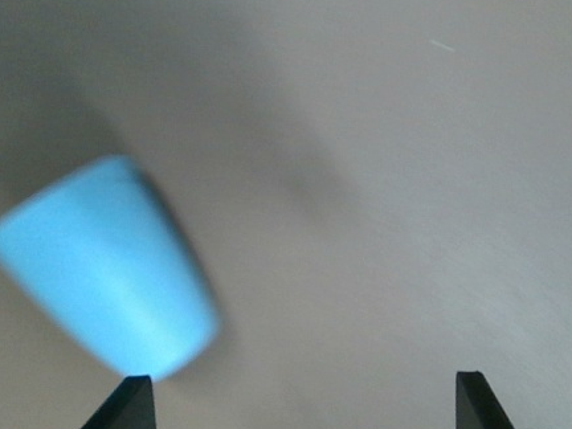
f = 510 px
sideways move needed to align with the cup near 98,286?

I'd say 0.106 meters to the left.

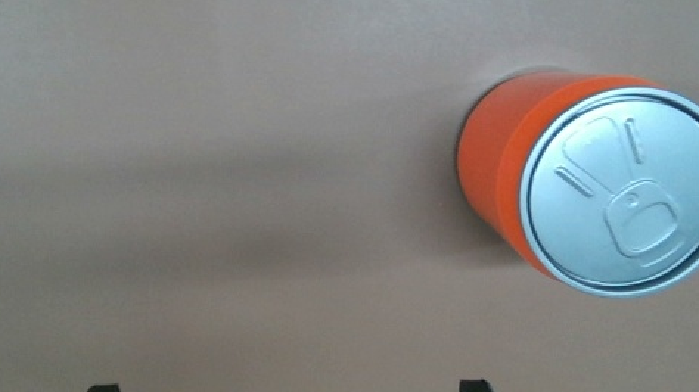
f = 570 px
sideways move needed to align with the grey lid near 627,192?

I'd say 0.240 meters to the right.

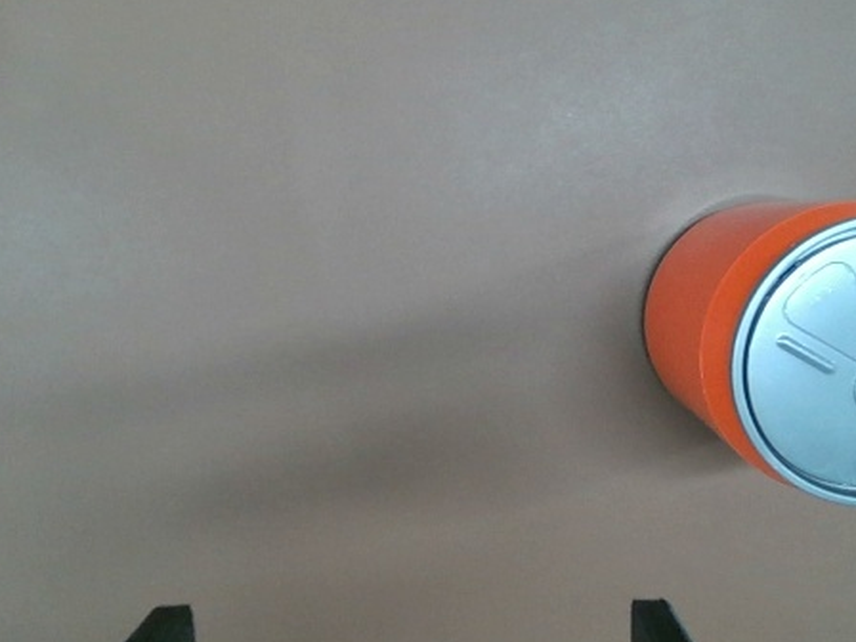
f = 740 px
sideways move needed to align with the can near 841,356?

I'd say 0.222 meters to the right.

